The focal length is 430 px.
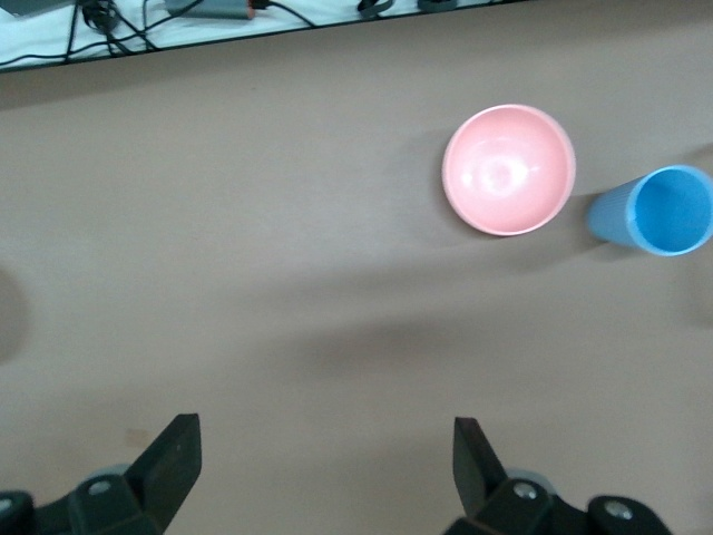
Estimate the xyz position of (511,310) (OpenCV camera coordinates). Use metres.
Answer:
(0.183, 0.049, 0.516)

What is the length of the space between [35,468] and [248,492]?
0.897ft

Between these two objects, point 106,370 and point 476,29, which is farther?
point 106,370

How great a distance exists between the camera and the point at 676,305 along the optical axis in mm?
512

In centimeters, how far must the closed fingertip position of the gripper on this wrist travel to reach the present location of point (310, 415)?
38.7

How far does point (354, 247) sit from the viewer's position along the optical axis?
514 mm

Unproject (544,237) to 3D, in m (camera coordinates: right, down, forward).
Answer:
(0.219, -0.037, 0.509)

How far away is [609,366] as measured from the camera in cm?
51.8

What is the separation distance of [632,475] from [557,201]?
0.357m

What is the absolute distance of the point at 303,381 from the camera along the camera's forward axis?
52.6 centimetres

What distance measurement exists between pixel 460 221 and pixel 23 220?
0.528 m

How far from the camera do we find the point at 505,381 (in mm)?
522

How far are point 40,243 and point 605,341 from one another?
696 millimetres

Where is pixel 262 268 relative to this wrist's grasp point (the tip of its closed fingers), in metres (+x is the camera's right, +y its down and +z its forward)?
(-0.105, -0.061, 0.354)

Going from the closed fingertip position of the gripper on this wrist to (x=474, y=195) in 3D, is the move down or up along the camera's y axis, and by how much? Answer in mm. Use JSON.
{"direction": "up", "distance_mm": 143}

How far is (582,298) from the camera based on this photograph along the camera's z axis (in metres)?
0.514

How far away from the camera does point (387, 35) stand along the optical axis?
0.496 meters

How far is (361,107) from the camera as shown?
0.502m

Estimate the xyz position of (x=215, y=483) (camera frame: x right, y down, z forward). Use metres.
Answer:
(-0.181, 0.269, 0.538)

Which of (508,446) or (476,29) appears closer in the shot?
(476,29)

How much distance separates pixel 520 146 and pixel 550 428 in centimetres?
34.0

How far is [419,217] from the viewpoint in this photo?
0.510 m

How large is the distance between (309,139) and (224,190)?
11.7 centimetres

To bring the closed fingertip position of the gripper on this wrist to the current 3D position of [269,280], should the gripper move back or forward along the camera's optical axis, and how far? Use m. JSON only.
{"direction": "forward", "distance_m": 0.355}
